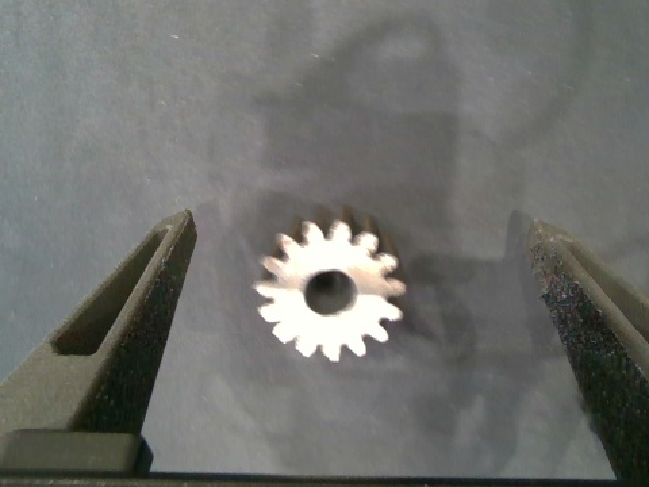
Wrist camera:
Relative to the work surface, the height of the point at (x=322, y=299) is 2 cm.
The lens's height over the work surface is 14 cm.
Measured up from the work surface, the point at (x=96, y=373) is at 8 cm.
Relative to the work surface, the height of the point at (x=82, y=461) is 10 cm.
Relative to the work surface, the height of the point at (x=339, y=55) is 0 cm.
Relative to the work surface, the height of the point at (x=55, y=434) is 9 cm.
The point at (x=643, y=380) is 8 cm above the work surface.
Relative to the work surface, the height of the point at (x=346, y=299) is 2 cm.
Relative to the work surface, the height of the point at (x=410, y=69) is 0 cm.
